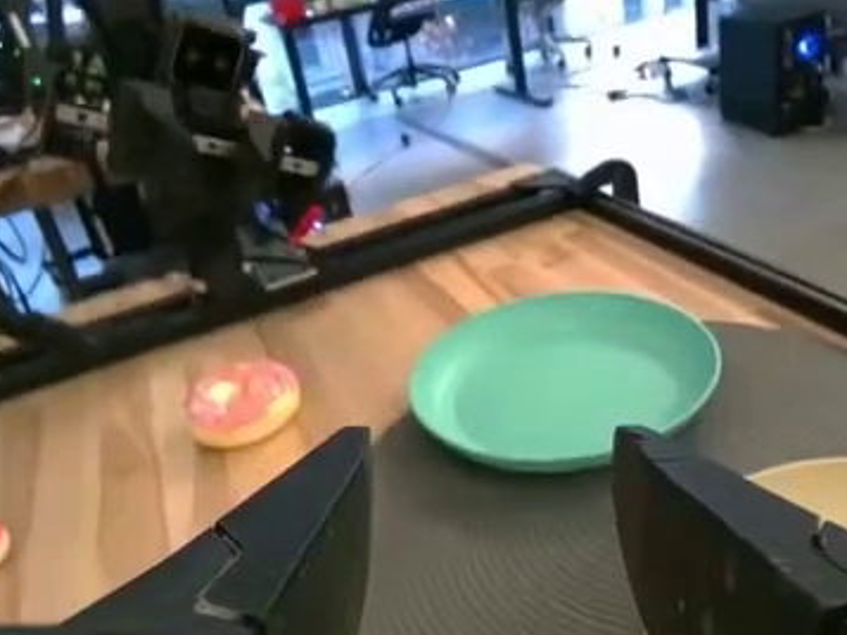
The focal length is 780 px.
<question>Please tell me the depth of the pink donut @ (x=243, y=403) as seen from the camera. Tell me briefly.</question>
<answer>Somewhere near 54.2 cm.</answer>
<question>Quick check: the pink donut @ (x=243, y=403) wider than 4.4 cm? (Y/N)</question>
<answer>Y</answer>
